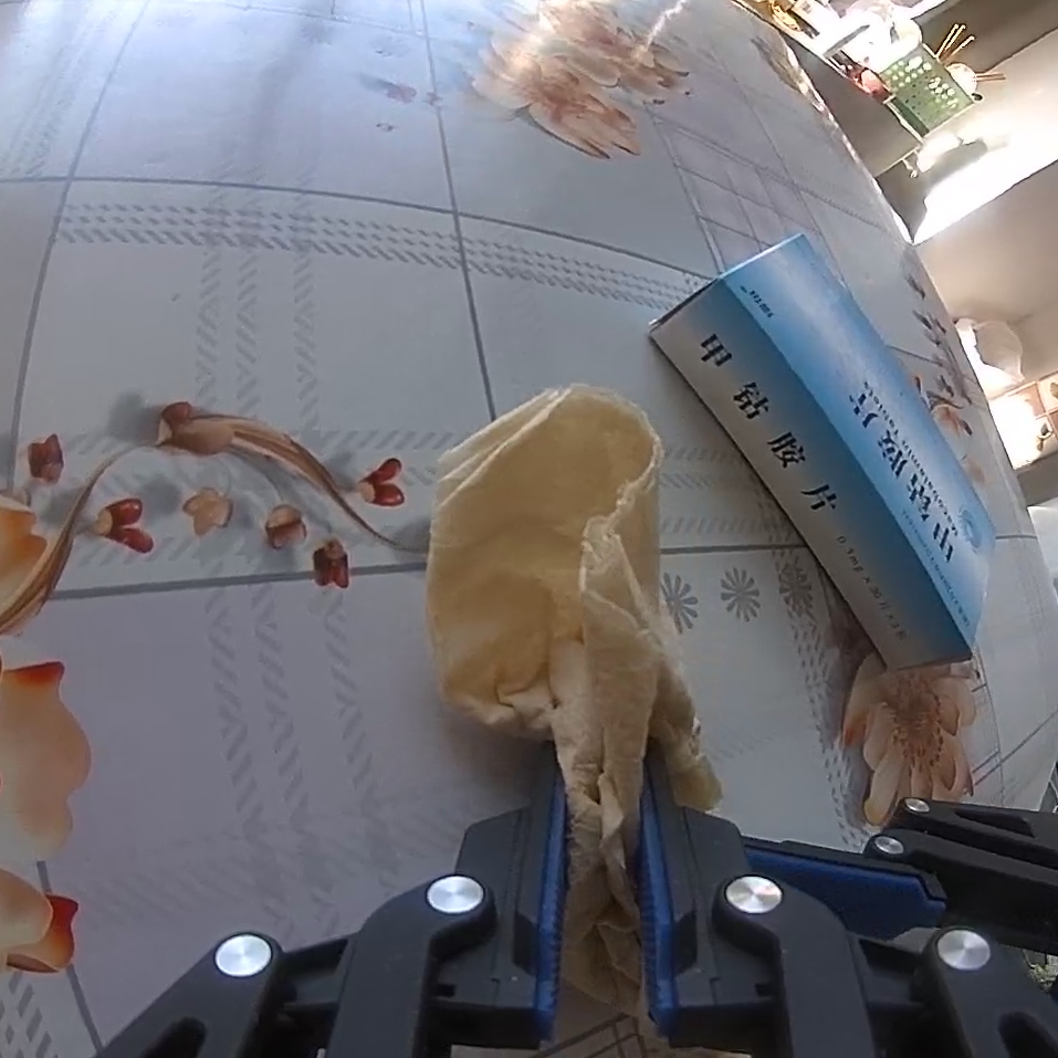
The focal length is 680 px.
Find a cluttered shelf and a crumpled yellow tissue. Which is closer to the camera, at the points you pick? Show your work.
Cluttered shelf: at (920, 82), depth ≈ 82.1 cm
Crumpled yellow tissue: at (543, 567), depth ≈ 10.4 cm
Depths: 10.4 < 82.1
Answer: crumpled yellow tissue
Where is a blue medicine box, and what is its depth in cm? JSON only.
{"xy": [830, 457], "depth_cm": 16.8}
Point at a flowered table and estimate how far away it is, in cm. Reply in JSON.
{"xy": [201, 190], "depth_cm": 11.2}
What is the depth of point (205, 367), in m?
0.107
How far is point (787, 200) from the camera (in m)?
0.267
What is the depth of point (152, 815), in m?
0.085
